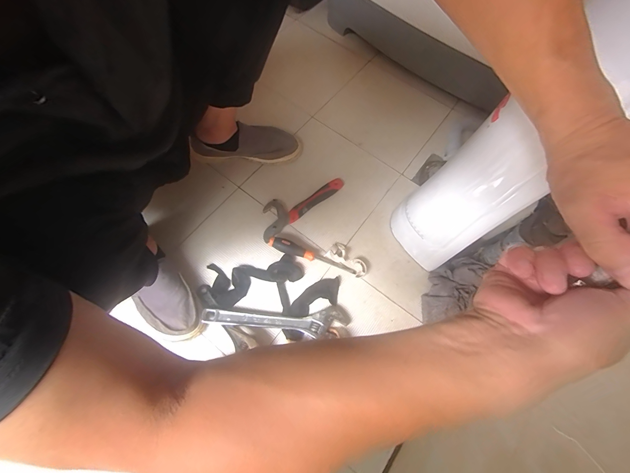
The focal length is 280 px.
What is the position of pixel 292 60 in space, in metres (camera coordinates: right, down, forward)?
(-0.072, -0.556, 0.872)

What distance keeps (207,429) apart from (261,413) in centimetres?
3.4

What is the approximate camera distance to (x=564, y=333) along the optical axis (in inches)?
6.67

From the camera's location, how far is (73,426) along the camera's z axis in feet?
0.488

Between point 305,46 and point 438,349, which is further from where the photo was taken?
point 305,46

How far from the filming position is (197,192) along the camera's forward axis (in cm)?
67.8

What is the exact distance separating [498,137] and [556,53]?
175 millimetres

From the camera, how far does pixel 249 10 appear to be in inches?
16.03

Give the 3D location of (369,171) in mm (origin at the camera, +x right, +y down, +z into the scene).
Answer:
(141, -168, 720)

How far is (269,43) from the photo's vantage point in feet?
1.600

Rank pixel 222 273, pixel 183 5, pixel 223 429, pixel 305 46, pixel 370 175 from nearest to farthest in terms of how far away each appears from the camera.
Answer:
pixel 223 429 < pixel 183 5 < pixel 222 273 < pixel 370 175 < pixel 305 46

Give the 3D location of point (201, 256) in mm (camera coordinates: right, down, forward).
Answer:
(-249, 44, 607)

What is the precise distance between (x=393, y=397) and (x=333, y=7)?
1.061 m

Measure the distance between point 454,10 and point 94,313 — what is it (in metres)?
0.363

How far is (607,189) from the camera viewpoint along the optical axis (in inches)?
7.24

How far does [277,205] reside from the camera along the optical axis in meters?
0.664

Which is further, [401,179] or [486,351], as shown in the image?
[401,179]

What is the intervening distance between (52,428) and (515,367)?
0.855ft

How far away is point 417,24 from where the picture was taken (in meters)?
0.686

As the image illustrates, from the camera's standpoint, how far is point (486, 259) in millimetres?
558

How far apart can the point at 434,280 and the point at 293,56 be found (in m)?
0.795

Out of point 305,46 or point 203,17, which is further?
point 305,46

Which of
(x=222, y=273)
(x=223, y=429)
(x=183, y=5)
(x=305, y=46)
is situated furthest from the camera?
(x=305, y=46)
